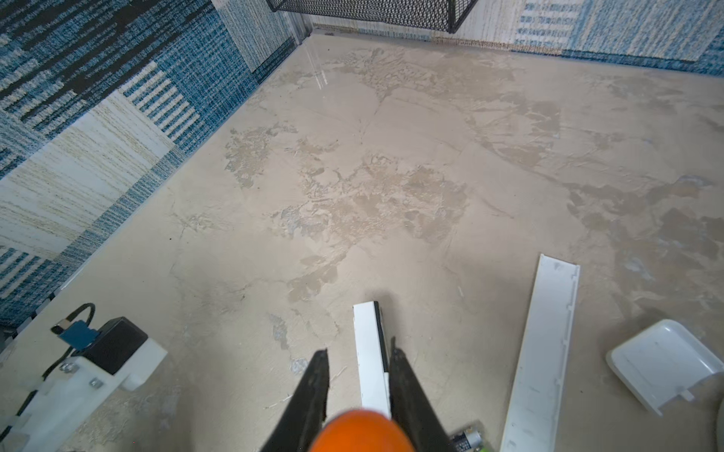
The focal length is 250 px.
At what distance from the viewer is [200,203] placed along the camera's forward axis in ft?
1.216

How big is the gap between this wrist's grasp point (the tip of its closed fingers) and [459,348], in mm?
152

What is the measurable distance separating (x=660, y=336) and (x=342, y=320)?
236 millimetres

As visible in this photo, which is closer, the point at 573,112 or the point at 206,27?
the point at 573,112

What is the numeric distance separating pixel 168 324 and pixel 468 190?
1.193 ft

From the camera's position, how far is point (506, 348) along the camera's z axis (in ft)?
0.669

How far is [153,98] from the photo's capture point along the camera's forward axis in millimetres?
428

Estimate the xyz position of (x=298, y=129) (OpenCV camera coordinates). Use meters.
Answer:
(-0.092, -0.135, 0.396)

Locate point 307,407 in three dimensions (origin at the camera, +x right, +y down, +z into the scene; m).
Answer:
(-0.013, 0.045, 0.066)

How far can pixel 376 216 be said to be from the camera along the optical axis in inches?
11.39

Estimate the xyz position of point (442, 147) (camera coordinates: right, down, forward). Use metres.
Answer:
(0.103, -0.086, 0.313)

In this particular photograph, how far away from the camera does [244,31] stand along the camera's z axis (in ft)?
1.648

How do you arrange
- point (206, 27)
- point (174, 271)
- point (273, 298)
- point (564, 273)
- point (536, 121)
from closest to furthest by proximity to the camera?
point (564, 273), point (273, 298), point (536, 121), point (174, 271), point (206, 27)

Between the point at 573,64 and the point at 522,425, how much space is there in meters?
0.388

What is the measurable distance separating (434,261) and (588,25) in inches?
14.05

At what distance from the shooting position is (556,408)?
0.179 metres

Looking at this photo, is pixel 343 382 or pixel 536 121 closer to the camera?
pixel 343 382

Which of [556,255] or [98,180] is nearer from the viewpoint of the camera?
[556,255]

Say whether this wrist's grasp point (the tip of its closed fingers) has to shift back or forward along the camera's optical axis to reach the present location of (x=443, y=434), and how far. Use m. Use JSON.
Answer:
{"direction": "back", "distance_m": 0.037}

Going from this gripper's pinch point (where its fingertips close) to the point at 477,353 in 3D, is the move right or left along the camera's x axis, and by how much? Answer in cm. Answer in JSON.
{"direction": "right", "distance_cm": 9.8}

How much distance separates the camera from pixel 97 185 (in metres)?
0.413

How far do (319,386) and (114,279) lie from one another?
0.412 m

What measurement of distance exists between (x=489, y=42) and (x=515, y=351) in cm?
41.4

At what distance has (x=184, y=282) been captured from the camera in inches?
12.24

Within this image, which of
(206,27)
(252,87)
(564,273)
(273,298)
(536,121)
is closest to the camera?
(564,273)

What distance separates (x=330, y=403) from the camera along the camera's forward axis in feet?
0.696

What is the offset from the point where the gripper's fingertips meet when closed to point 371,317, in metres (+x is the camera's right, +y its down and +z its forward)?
(0.012, 0.023, 0.117)
